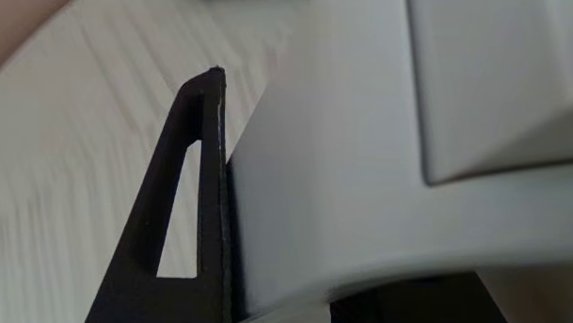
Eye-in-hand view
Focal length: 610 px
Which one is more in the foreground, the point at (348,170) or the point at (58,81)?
The point at (348,170)

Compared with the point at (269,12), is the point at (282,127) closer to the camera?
Yes

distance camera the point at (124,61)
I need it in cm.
45.4 cm

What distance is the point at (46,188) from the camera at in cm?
40.8 cm

